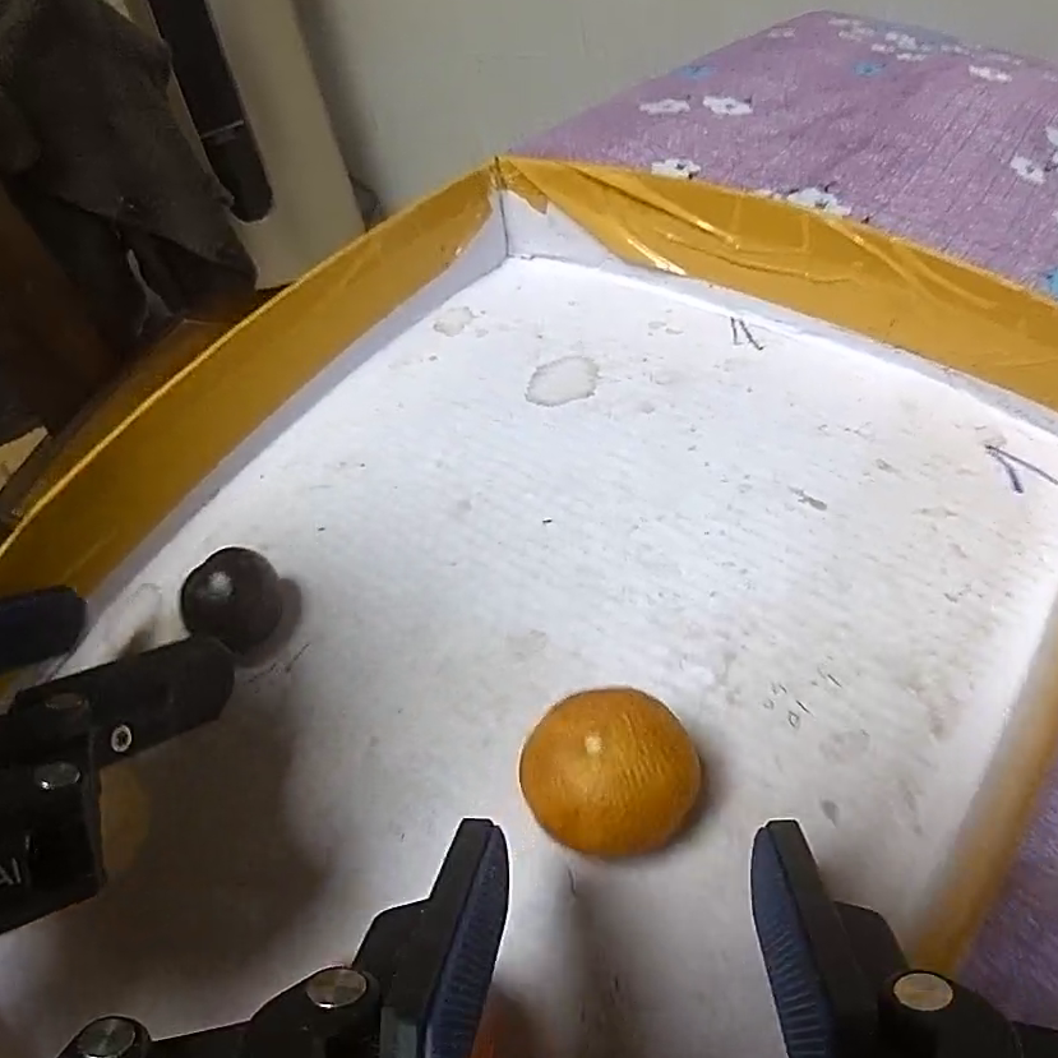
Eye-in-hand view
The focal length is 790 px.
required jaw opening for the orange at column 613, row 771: 3 cm
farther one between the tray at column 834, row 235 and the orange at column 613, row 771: the tray
